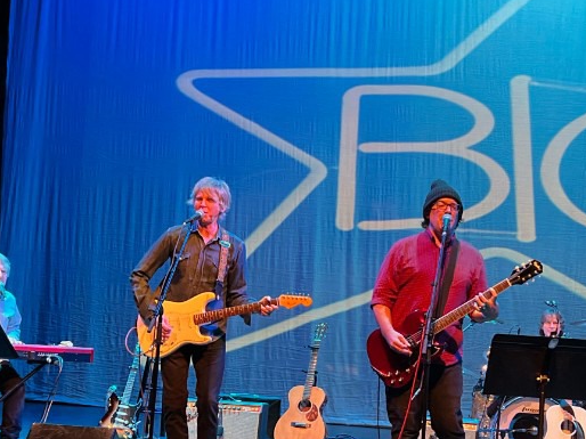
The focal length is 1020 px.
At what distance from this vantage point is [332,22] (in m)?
11.6

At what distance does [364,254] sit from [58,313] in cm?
349

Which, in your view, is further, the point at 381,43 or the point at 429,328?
the point at 381,43

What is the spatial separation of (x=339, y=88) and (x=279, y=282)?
2243mm

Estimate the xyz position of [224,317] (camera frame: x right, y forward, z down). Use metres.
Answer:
(-0.47, 7.15, 0.68)

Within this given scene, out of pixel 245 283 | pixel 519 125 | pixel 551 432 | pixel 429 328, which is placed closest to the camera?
pixel 429 328

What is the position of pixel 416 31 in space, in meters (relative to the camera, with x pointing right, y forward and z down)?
(1.37, 11.36, -2.07)

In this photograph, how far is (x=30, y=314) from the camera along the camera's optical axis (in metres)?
11.8

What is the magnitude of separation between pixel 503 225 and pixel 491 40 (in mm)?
2030

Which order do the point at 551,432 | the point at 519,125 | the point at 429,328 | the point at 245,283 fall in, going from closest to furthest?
the point at 429,328
the point at 245,283
the point at 551,432
the point at 519,125

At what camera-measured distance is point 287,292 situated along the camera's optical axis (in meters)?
11.3

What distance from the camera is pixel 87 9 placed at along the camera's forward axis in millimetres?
12174

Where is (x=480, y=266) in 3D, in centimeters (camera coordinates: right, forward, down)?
(130, 700, 32)

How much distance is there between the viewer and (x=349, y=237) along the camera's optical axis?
36.7ft

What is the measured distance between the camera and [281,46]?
11669 millimetres

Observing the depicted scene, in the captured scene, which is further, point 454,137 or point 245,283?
point 454,137

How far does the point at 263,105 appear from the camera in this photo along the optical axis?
11.6 meters

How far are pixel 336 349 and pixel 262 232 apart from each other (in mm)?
1569

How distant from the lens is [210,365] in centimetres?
720

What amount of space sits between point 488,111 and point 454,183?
34.3 inches

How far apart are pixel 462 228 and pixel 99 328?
4.14 meters

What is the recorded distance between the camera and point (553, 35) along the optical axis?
10996 mm
